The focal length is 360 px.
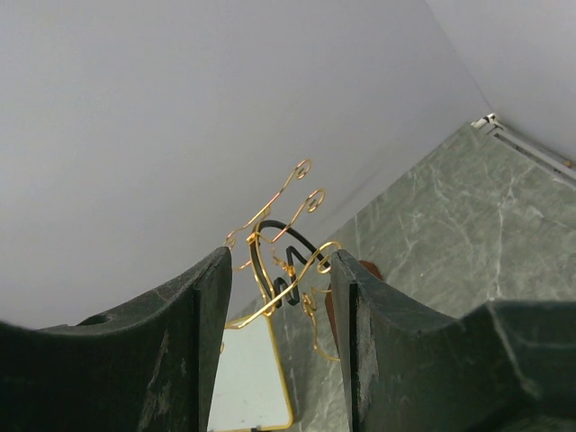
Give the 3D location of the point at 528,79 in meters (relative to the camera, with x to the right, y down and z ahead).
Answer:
(0.348, -0.199, 0.521)

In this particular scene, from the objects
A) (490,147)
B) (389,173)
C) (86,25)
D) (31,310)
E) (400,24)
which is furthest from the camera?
(31,310)

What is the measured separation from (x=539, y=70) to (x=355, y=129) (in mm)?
342

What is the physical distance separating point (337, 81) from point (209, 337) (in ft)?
2.172

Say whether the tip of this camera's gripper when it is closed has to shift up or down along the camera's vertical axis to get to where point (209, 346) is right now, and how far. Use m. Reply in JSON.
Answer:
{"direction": "down", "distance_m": 0.023}

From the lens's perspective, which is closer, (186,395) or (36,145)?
(186,395)

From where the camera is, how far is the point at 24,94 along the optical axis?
2.047 ft

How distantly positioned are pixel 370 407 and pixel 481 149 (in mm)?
736

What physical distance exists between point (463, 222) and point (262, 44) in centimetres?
48.5

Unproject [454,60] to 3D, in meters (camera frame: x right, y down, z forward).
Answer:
(0.316, -0.302, 0.693)

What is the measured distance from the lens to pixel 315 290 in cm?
79.7

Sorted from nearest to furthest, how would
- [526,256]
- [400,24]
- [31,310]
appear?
[526,256] < [400,24] < [31,310]

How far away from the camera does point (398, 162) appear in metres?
0.814

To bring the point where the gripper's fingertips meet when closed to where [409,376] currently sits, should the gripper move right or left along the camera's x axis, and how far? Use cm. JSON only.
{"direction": "right", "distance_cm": 2.3}

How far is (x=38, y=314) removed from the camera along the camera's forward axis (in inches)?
36.55

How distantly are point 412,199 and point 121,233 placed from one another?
664 mm

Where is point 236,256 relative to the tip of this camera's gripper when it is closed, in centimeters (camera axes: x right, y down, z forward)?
(-14.5, 9.1, 74.7)

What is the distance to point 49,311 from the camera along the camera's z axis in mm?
928

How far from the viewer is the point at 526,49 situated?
1.539 ft

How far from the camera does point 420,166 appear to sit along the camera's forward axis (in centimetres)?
80.7

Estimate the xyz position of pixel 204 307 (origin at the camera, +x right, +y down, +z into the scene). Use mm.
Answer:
(-25, 26, 98)

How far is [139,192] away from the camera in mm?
765

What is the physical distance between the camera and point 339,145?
2.524 ft

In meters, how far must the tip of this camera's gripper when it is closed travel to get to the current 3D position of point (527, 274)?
0.499

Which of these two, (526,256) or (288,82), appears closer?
(526,256)

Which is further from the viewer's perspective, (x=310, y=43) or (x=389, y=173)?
(x=389, y=173)

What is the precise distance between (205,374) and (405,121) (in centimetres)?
74.7
